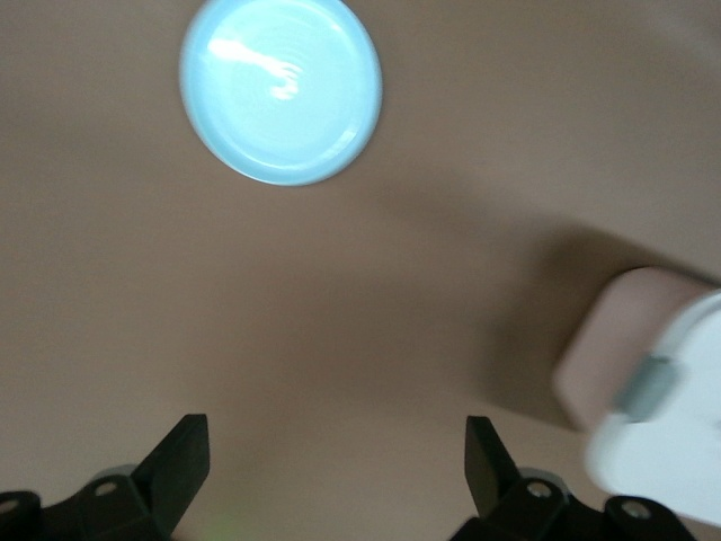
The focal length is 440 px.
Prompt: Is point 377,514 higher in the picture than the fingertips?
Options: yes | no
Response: no

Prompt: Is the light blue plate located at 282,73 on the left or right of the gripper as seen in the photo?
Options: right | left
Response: left

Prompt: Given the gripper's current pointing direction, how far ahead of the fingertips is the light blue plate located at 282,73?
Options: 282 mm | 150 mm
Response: 282 mm

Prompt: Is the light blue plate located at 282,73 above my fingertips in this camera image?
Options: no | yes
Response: yes

